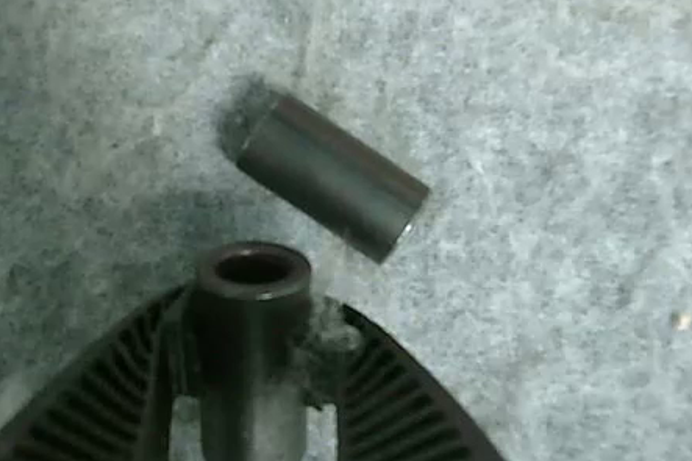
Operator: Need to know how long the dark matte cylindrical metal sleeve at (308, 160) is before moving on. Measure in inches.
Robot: 1.3
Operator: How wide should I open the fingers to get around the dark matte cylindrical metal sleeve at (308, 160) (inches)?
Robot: 0.6
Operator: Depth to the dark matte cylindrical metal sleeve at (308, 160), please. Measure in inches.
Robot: 4.9
